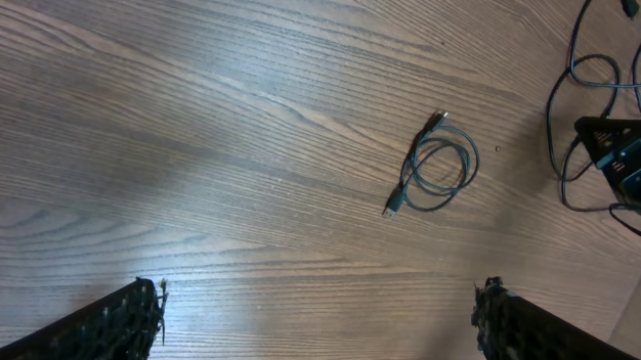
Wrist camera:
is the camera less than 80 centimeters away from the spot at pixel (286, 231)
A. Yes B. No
A

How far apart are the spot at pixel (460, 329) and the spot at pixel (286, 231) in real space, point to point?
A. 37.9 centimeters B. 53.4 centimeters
A

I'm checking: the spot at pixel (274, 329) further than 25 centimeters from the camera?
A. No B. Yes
B

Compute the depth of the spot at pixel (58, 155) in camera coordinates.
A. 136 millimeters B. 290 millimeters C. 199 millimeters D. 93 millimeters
B

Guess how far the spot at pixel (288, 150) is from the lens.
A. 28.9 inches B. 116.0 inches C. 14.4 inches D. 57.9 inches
C

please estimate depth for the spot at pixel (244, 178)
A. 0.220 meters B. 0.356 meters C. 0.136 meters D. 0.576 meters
B

